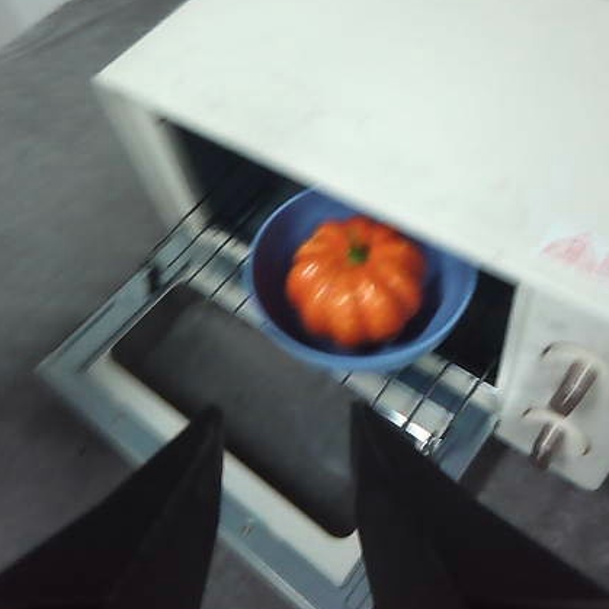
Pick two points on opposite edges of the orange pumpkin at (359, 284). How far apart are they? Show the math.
True size ≈ 7.9 cm
Edge pixels: (294, 257), (417, 308)
Apparent size = √((417 - 294)² + (308 - 257)²) = 133 px
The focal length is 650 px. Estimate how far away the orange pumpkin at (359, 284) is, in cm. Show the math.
Depth = focal length · true size / apparent size = 650 · 7.9 / 133 = 38.6 cm
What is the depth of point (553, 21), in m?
0.373
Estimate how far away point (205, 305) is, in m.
0.548
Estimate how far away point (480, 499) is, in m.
0.427
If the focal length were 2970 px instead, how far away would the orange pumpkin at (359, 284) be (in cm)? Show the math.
Depth = focal length · true size / apparent size = 2970 · 7.9 / 133 = 176.4 cm
